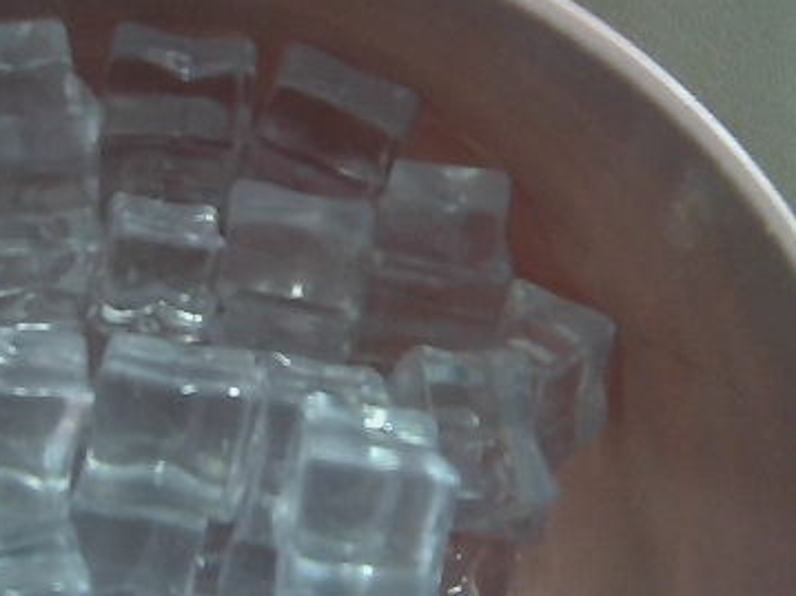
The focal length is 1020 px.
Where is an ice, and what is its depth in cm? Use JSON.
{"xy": [331, 129], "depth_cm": 16.1}
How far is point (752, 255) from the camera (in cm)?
12.4
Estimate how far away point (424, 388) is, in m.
0.16
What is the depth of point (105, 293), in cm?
15.9
